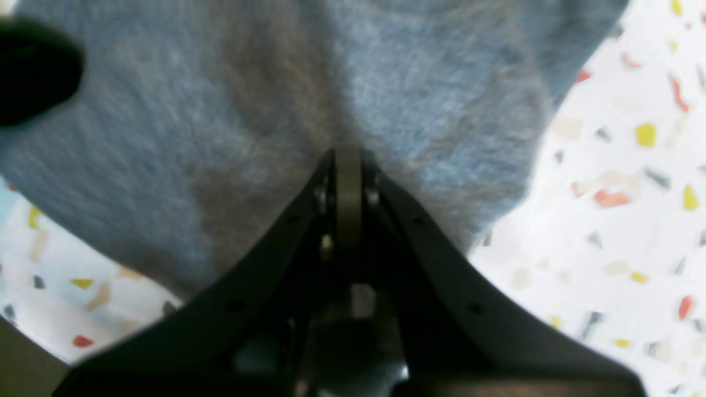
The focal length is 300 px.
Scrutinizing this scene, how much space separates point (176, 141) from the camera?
0.121 meters

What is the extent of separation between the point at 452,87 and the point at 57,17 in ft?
0.514

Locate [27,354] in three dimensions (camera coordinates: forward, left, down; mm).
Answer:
(136, 150, 72)

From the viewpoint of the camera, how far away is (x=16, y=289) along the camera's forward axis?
0.453ft

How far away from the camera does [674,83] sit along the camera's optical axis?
13.4 centimetres

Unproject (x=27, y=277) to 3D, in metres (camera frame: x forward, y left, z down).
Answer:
(0.138, 0.151, 0.036)

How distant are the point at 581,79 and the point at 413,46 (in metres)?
0.082

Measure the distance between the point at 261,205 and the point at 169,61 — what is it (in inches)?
2.63

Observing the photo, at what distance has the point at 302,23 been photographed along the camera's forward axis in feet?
0.383

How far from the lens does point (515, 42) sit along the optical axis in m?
0.118

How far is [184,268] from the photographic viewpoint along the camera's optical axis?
0.402 feet

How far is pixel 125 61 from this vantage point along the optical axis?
0.118 m

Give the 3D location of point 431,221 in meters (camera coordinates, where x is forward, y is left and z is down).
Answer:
(0.083, -0.022, 0.006)

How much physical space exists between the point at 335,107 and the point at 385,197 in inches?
1.88

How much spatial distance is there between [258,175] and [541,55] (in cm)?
12.7

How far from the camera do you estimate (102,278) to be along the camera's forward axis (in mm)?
137

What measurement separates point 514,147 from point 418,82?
0.046 metres

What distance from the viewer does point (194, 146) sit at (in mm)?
121
